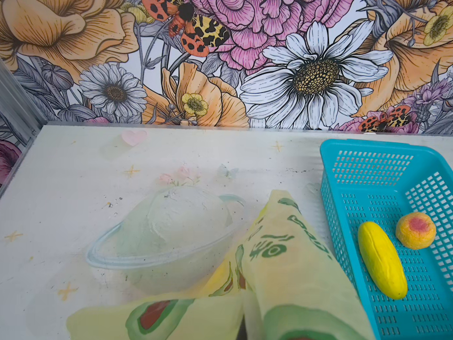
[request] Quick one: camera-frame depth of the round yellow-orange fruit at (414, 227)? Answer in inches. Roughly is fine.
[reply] 16 inches
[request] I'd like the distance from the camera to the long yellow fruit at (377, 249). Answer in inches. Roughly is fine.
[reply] 15 inches
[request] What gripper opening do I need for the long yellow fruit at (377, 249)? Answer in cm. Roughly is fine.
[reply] 5 centimetres
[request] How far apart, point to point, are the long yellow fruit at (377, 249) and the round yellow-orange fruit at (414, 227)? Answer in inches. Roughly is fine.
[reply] 4 inches
